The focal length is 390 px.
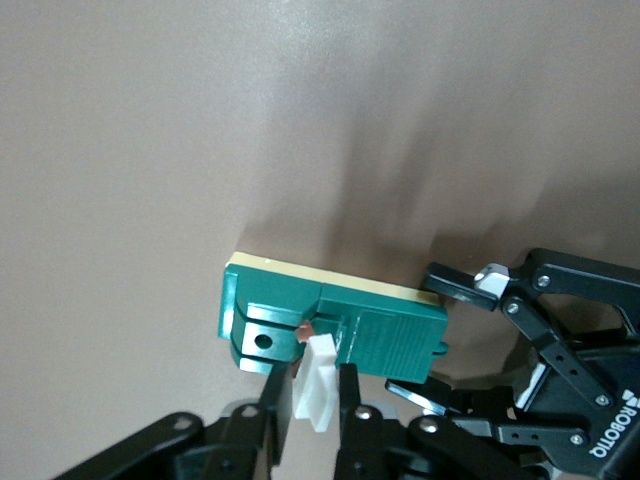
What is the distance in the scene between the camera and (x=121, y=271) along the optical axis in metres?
0.229

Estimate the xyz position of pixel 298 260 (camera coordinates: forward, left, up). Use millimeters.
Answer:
(220, 14, -11)

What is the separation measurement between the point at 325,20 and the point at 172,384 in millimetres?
236

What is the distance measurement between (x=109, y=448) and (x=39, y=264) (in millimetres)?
177

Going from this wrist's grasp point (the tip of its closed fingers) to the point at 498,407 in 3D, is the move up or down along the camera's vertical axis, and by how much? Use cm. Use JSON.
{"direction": "down", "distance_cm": 3.4}

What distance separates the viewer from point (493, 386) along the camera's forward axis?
9.61 inches

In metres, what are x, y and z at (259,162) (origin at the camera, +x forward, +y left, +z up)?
(0.201, 0.033, 0.041)

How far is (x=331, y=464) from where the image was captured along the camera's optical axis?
3.46 inches

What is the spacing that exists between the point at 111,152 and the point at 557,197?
0.235 metres

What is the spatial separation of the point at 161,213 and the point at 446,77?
164 millimetres

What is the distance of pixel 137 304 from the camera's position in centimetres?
23.6

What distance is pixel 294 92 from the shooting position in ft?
0.618

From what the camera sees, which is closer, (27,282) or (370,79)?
(370,79)

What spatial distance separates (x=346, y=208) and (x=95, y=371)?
0.661 ft

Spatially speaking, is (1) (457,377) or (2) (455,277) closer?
(2) (455,277)

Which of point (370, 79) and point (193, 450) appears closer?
point (193, 450)

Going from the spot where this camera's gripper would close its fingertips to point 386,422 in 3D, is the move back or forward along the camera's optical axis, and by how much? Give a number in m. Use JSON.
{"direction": "back", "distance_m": 0.053}

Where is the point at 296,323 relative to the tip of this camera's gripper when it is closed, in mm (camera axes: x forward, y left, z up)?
(19, 2, 21)

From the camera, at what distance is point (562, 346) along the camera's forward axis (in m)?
0.182

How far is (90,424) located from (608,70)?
378mm

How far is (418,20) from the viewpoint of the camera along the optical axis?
17.4 cm

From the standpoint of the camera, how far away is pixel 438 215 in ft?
0.677

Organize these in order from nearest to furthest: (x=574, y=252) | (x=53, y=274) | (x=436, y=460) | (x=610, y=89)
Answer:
(x=436, y=460)
(x=610, y=89)
(x=574, y=252)
(x=53, y=274)

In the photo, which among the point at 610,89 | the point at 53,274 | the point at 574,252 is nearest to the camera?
the point at 610,89

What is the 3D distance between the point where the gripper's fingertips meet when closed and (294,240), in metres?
0.080

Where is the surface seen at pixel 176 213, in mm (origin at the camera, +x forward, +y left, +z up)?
(214, 81, 16)

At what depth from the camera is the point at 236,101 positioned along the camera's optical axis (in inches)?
7.53
